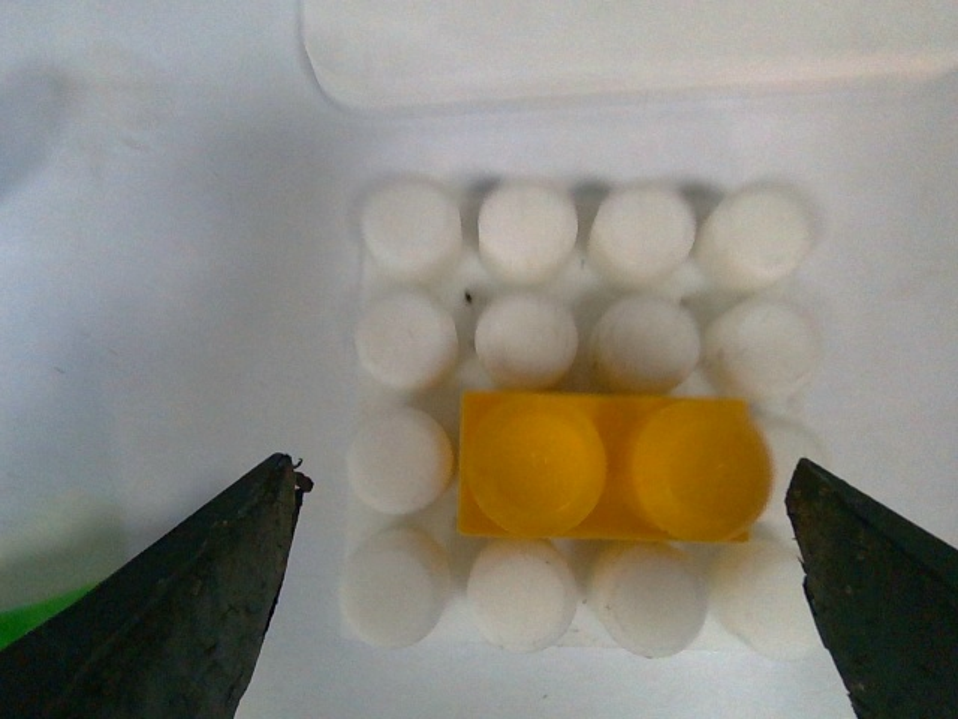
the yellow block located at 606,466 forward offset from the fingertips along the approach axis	0.6 in
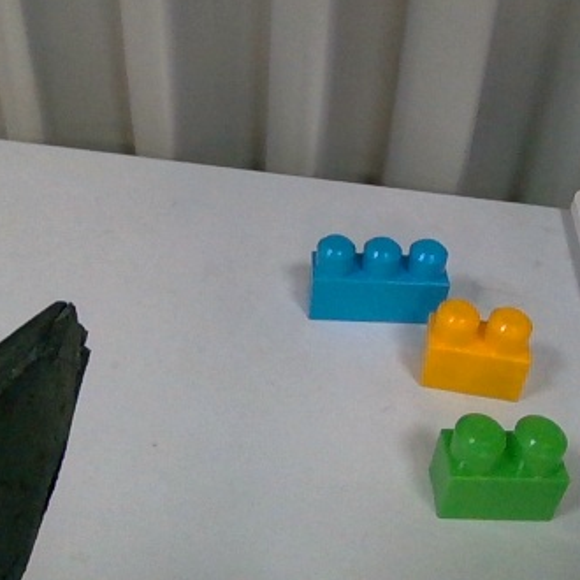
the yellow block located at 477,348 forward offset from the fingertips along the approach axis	10.0 in
